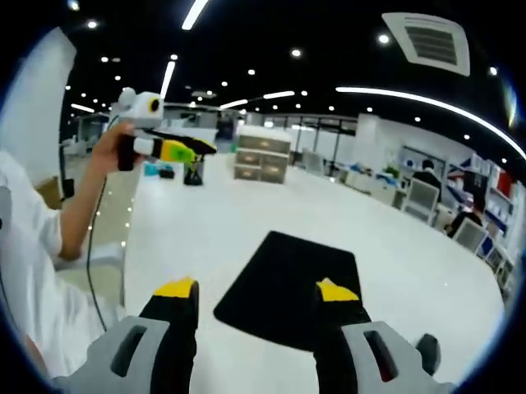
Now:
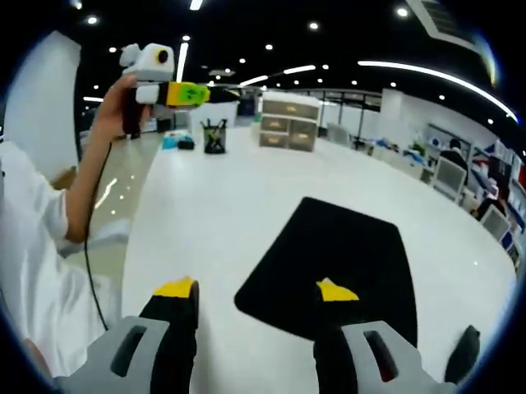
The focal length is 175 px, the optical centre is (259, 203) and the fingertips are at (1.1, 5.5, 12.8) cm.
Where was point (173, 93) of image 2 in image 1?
[166, 151]
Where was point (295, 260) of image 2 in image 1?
[261, 284]
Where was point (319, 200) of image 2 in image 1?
[284, 234]
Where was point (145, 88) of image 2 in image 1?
[142, 140]
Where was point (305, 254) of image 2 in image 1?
[269, 279]
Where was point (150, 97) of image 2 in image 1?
[146, 149]
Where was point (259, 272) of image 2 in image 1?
[233, 291]
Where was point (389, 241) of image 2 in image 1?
[345, 268]
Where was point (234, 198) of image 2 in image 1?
[211, 230]
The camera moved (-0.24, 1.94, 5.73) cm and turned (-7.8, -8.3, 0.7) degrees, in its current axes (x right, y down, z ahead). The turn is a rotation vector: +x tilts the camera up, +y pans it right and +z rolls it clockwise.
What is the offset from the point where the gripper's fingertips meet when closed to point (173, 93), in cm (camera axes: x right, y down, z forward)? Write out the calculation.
Same point in image 1: (166, 151)
Lens distortion: too large to triangulate
Estimated depth: about 14.3 cm
Right of the camera: about -9.1 cm
Down from the camera: about -11.7 cm
Offset = (right, down, depth) - fingertips = (-9.1, -11.7, 14.3) - (1.1, 5.5, 12.8) = (-10.2, -17.2, 1.5) cm
Between the fingers? no
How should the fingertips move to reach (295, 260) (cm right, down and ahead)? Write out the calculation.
Same point in image 1: (261, 284)
Lens distortion: small
Without the rotation = (261, 284) rotated by (7.8, 8.3, -0.7) degrees = (287, 257)
Parallax in x = 287 - 295 = -8 px, too small to triangulate
Estimated depth: about 19.3 cm
Right of the camera: about 4.2 cm
Down from the camera: about 6.7 cm
Offset = (right, down, depth) - fingertips = (4.2, 6.7, 19.3) - (1.1, 5.5, 12.8) = (3.1, 1.2, 6.5) cm
Between the fingers? no
